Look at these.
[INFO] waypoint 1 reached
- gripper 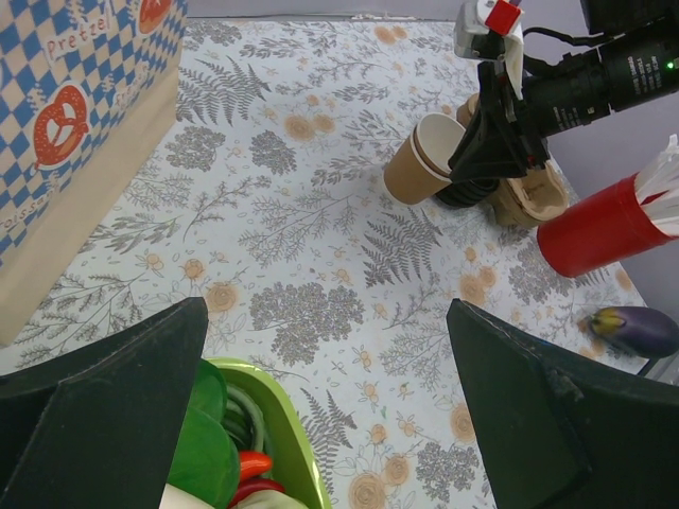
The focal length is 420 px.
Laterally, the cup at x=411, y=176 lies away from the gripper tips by 9.8 cm to the right.
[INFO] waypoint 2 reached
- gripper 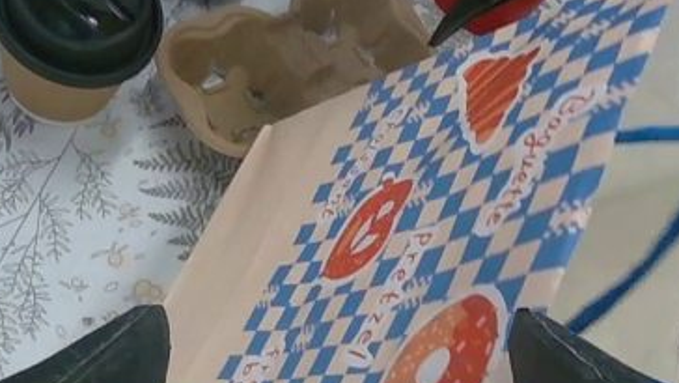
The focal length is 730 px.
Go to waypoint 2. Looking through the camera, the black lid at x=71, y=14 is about 36.9 cm away.
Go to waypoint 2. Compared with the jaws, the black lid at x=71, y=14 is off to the left.
